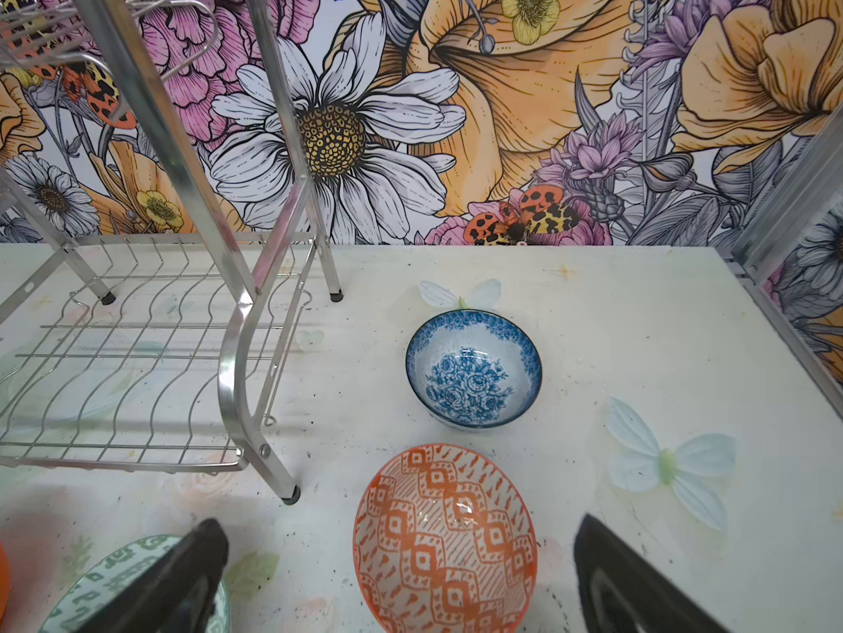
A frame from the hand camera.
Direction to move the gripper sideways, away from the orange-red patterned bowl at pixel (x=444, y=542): left.
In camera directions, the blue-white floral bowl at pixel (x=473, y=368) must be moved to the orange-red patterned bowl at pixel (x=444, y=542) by 41 mm to the left, 115 mm down and 91 mm back.
